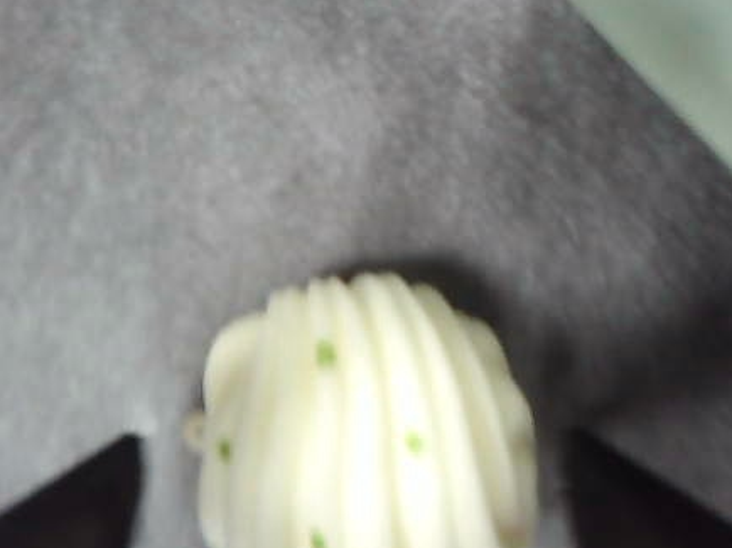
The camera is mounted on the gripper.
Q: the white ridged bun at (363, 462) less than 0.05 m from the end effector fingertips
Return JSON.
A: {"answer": true}
